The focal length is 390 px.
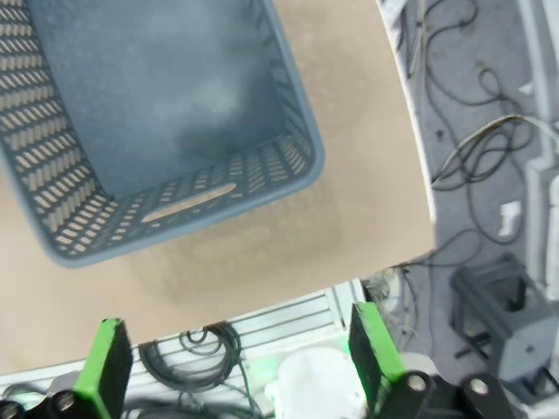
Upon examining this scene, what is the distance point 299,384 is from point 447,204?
104.8 centimetres

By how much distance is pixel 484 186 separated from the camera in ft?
4.524

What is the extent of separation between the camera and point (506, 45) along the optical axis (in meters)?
1.179

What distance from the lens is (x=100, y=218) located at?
33.3cm

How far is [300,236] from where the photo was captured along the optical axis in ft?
1.357

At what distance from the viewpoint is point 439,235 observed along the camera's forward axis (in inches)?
56.84

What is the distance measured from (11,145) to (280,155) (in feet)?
0.711

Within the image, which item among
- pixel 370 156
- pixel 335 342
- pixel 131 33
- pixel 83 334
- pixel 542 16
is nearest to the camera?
pixel 131 33

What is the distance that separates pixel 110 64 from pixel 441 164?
4.071ft

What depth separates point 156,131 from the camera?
360 mm

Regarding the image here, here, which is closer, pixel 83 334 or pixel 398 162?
pixel 398 162

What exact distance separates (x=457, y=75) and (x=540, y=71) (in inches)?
15.24

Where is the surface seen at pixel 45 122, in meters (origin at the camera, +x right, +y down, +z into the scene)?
(-0.208, -0.080, 0.302)

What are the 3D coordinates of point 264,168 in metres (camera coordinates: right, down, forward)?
(-0.012, -0.032, 0.310)

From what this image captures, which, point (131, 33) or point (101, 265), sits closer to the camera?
point (131, 33)

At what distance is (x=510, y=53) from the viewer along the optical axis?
1191 mm

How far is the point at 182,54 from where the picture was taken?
1.106 ft

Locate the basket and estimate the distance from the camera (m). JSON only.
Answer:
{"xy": [151, 91], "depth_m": 0.347}
